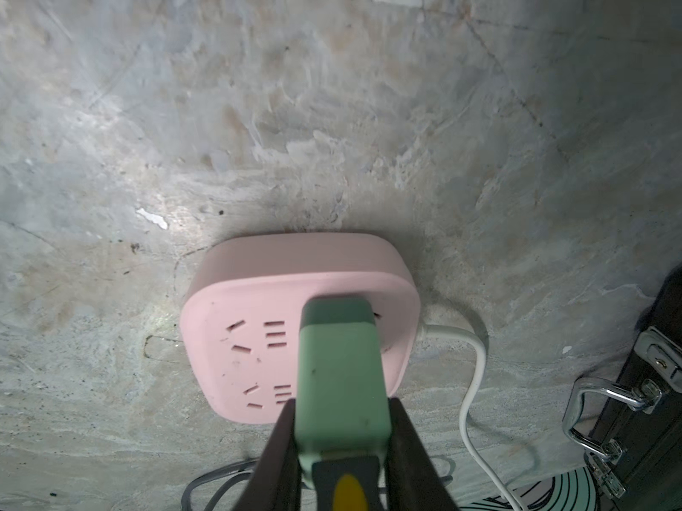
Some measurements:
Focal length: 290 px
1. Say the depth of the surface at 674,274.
17.8 cm.
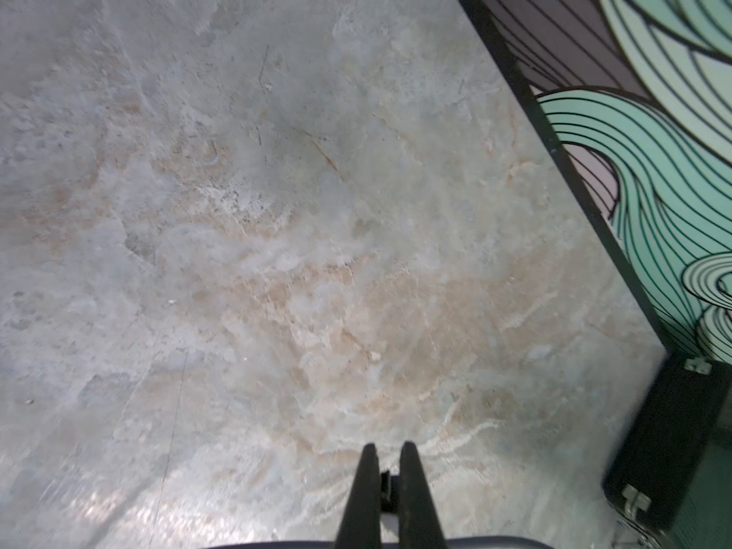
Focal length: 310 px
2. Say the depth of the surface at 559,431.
30.4 cm.
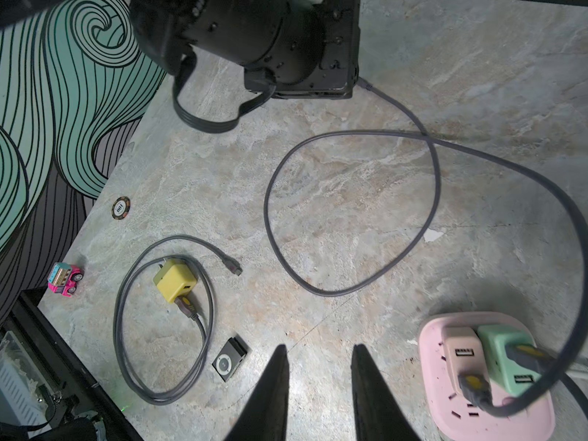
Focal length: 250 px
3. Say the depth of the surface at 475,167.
27.1 cm.
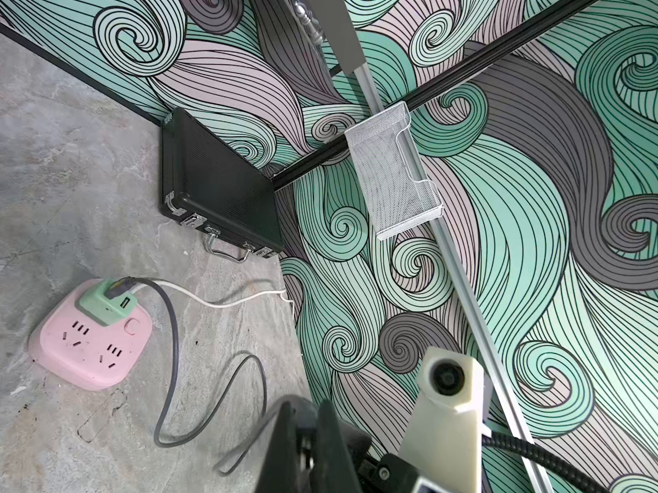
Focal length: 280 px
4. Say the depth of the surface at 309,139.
78.7 cm.
